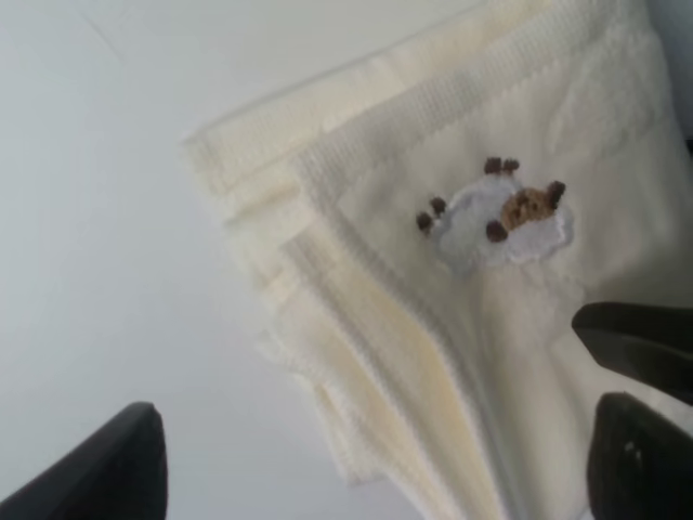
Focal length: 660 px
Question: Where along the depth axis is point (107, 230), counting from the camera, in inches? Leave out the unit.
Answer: 8.6

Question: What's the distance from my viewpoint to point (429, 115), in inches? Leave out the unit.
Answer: 7.5

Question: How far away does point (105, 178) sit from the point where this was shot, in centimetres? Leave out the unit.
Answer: 21.2

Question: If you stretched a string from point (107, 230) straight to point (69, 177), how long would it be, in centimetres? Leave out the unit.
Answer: 2.0

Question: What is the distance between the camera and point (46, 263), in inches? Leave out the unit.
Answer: 8.7

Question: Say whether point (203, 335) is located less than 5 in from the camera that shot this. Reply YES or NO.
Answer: NO.

